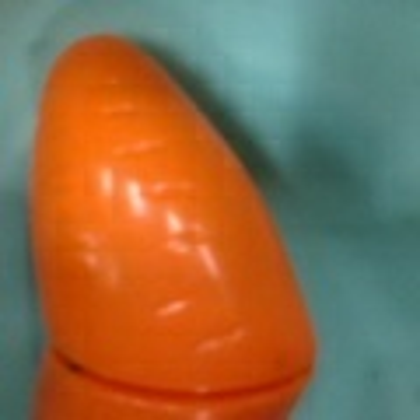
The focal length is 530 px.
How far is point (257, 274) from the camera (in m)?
0.064
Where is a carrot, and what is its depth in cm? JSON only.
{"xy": [162, 267], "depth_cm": 6.1}
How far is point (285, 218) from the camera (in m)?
0.095
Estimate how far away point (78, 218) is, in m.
0.064
